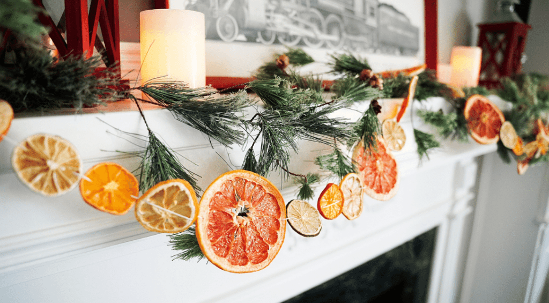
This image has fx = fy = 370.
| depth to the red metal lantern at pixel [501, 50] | 94 centimetres |
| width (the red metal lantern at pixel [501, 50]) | 12 centimetres |
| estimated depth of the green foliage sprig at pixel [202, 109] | 37 centimetres |
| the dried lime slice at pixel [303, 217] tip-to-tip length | 5 centimetres |
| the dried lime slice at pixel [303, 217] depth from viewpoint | 44 centimetres |
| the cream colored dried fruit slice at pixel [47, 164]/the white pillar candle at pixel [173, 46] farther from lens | the white pillar candle |
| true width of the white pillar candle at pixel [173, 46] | 7 centimetres |
